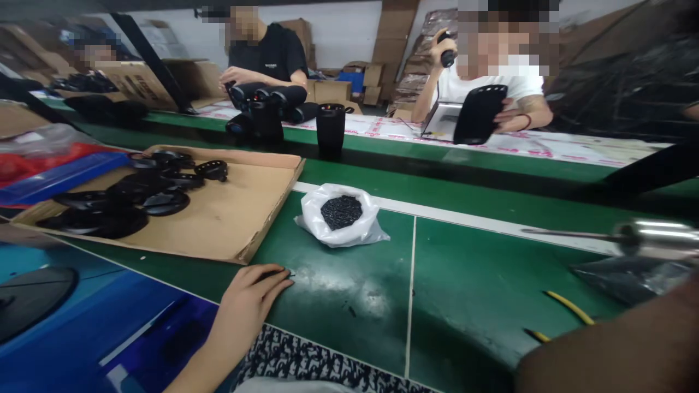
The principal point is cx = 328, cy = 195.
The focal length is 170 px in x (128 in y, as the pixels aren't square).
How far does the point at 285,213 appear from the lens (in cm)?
37.4

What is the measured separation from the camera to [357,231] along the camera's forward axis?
257 mm

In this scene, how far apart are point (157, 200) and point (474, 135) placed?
2.627 ft

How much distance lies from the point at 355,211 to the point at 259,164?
307 mm

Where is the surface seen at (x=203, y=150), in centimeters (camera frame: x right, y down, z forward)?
(-35.3, -16.7, 47.9)

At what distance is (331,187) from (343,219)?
83mm

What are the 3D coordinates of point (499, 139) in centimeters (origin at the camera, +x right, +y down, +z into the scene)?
(67.6, -29.1, 67.2)

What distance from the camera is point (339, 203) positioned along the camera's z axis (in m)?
0.322

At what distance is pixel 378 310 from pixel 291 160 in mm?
418

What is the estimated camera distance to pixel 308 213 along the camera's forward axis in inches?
10.81

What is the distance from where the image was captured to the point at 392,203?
15.26 inches

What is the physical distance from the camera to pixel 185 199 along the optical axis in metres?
0.388

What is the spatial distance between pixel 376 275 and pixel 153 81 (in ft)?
4.343

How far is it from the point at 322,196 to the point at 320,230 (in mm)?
84

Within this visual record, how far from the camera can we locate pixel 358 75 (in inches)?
106.82

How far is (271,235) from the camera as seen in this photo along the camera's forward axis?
1.100 feet

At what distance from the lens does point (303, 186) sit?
0.440m

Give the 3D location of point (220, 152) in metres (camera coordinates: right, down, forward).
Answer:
(-0.300, -0.158, 0.470)
